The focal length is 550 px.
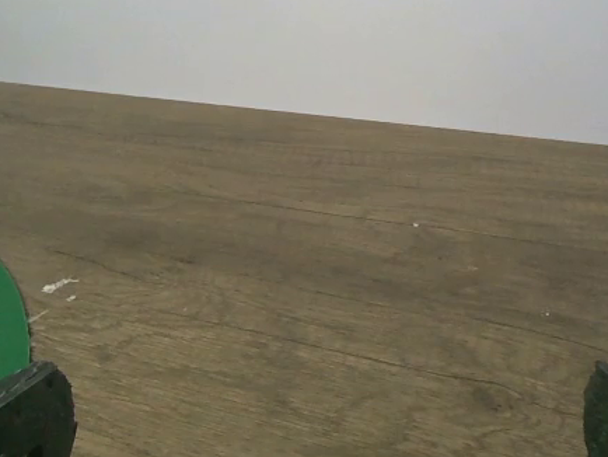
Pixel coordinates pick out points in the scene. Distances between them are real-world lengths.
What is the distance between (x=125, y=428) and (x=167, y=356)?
0.138ft

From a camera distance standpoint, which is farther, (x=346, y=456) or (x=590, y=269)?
(x=590, y=269)

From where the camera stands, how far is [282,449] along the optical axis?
232 millimetres

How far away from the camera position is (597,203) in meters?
0.383

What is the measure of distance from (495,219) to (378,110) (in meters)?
0.184

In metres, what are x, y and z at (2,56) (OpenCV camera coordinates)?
(-0.340, -0.193, 0.610)

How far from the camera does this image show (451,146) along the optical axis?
1.531 ft

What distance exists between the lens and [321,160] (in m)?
0.449

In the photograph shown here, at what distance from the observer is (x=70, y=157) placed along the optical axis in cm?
46.3

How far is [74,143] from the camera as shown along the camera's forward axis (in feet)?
1.588

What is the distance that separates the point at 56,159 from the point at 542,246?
0.385 metres

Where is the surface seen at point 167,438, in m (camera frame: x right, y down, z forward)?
(-0.058, 0.089, 0.238)

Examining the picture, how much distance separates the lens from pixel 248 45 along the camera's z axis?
20.17 inches

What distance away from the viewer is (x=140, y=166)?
44.8 cm

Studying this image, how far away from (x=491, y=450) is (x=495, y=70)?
13.17 inches

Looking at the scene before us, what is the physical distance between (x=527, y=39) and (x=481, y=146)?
0.094 m

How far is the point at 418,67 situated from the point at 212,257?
26.1cm

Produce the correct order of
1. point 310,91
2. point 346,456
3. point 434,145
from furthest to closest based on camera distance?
point 310,91 → point 434,145 → point 346,456

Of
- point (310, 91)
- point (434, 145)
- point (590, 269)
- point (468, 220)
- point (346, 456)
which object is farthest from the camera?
point (310, 91)

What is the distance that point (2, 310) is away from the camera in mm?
304

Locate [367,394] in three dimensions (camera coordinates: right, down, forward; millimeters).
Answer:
(29, 76, 254)

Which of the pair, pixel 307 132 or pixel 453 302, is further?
pixel 307 132

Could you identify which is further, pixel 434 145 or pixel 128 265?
pixel 434 145
